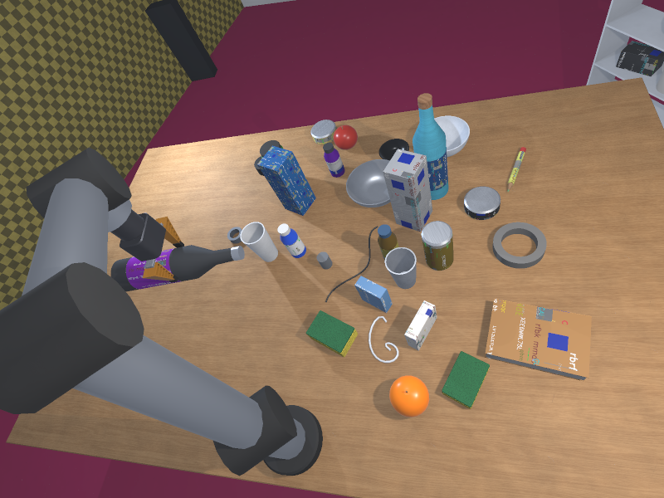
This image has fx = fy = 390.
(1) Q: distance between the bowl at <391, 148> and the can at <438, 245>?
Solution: Roughly 451mm.
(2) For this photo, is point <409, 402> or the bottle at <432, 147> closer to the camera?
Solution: Point <409, 402>.
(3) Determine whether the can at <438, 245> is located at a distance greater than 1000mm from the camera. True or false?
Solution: False.
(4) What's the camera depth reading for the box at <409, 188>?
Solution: Roughly 867mm.
